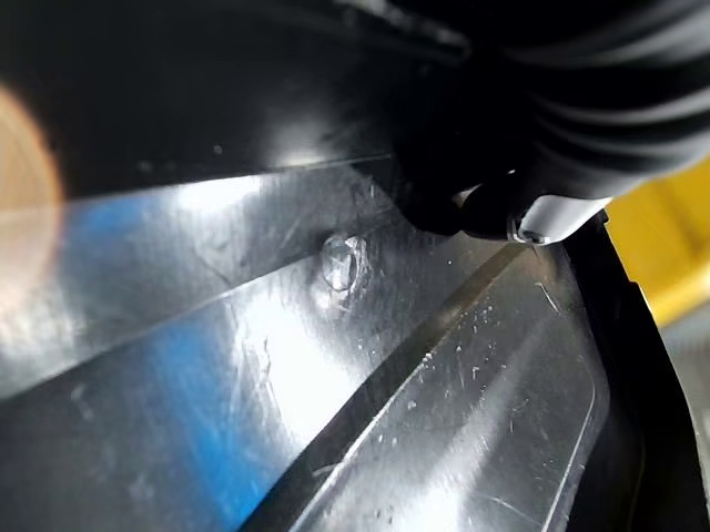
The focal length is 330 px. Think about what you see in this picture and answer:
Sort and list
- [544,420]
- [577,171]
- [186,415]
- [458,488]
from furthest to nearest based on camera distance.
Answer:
[544,420], [458,488], [577,171], [186,415]

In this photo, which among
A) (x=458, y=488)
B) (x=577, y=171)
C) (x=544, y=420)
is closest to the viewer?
(x=577, y=171)

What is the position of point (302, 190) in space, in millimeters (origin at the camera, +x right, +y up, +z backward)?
(-14, 19, -73)

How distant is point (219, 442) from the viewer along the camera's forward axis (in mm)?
51

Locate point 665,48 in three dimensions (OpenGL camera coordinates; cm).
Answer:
(3.8, 2.8, -4.2)

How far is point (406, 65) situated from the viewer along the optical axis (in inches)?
3.17

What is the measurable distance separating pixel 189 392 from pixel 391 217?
0.07m

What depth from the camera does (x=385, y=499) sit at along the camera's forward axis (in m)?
0.07

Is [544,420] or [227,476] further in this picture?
[544,420]

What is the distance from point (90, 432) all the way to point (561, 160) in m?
0.09

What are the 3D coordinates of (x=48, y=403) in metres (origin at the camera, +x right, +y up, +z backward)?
(-0.037, -0.015, -0.039)

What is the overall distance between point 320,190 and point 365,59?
29mm

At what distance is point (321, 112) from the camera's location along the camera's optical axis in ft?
0.29

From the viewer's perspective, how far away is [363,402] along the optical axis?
71 millimetres

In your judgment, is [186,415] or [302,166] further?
[302,166]

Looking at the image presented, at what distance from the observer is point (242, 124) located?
67 millimetres

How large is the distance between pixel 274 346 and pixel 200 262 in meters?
0.02

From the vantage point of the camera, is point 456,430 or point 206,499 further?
point 456,430

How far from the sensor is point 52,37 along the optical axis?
33 millimetres

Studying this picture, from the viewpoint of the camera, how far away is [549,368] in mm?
122

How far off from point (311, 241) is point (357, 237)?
0.87 inches

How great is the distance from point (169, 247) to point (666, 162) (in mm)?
79

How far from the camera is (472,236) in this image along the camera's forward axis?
131mm
